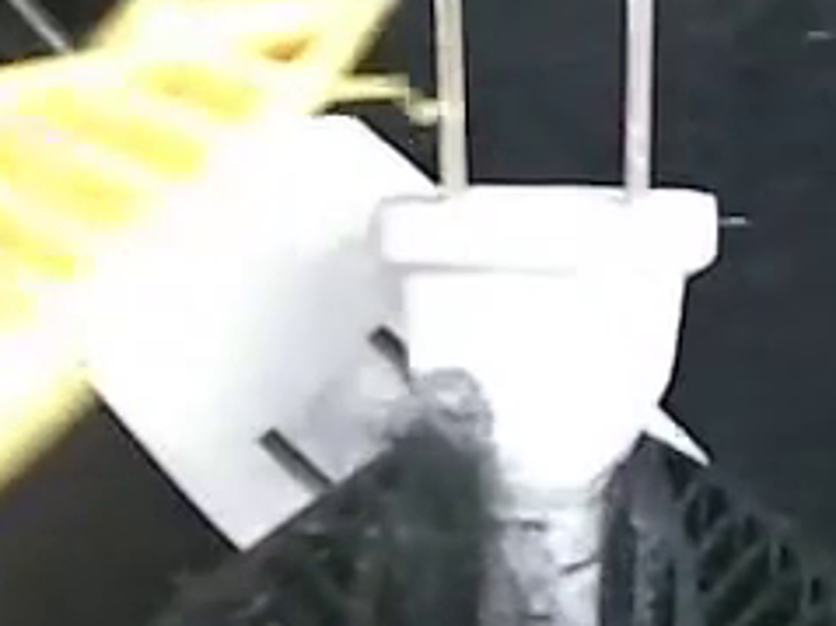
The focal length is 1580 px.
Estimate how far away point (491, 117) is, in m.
0.125
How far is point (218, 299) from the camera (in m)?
0.123
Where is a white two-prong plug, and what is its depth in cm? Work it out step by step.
Pixel: (543, 292)
Opposite edges: (404, 337), (676, 337)
Size in pixels = 676 - 404 = 272 px
True size: about 2.0 cm
Distance = focal length * true size / size in pixels = 1580 * 2.0 / 272 = 11.6 cm
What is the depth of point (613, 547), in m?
0.120
